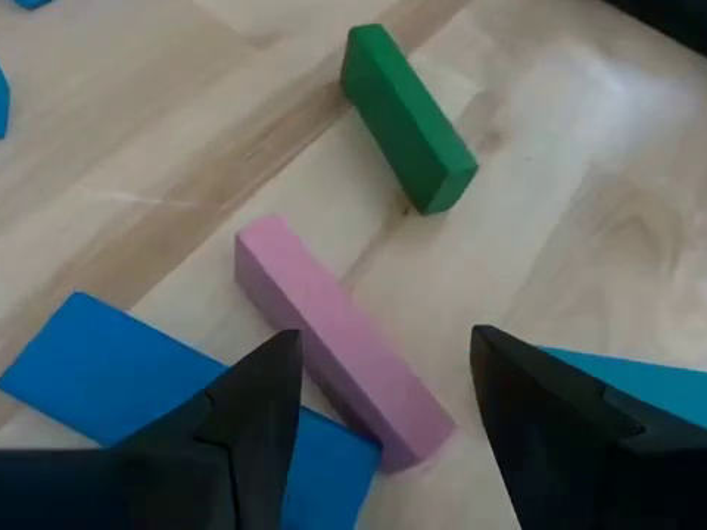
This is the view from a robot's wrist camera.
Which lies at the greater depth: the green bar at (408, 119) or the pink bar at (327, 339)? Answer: The green bar
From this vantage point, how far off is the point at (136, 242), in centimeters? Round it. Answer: About 15 cm
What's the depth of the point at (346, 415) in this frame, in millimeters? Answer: About 126 mm
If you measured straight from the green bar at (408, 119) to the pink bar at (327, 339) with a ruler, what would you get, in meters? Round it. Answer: About 0.09 m
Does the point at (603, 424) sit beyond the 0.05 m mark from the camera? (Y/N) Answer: Y
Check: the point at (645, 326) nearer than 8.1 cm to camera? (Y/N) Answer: N
